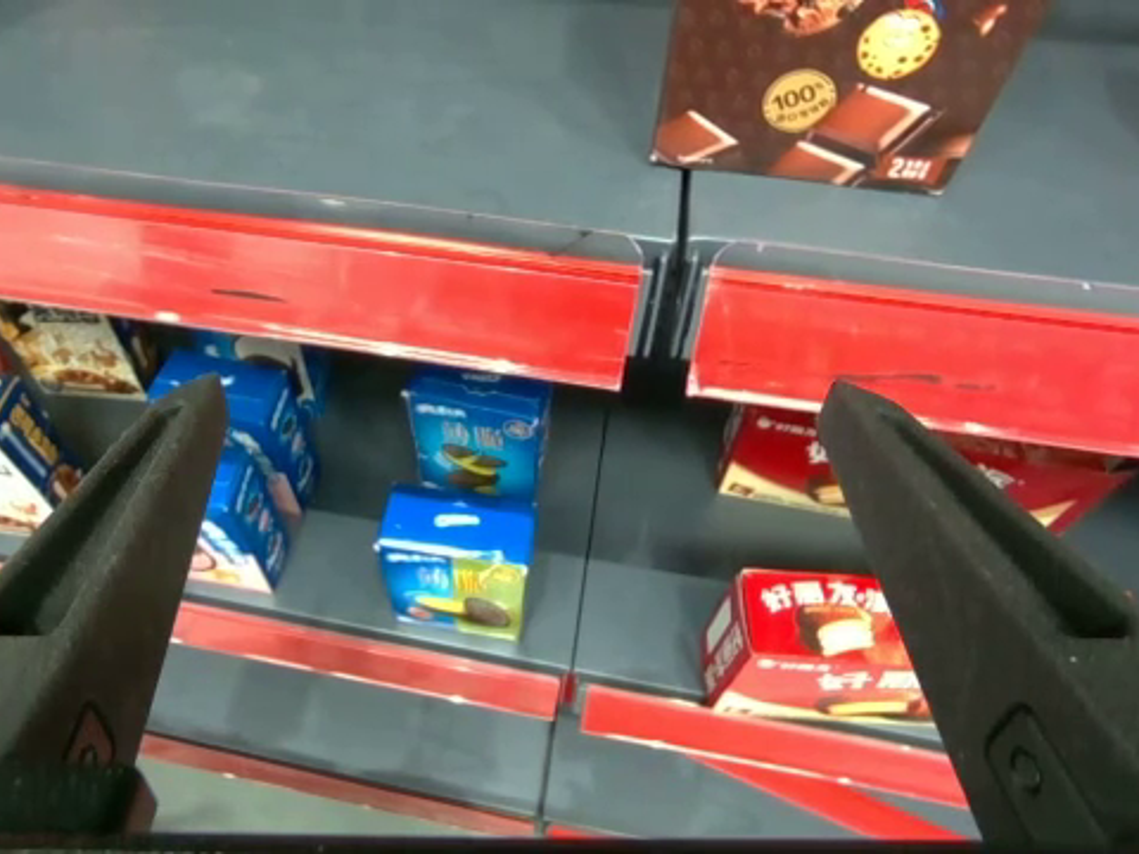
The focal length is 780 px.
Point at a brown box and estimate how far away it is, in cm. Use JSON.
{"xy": [834, 86], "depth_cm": 21.0}
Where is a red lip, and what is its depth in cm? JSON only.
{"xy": [193, 238], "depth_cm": 25.0}
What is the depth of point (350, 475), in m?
0.68
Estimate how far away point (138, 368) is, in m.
0.69
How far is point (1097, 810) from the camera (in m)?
0.07
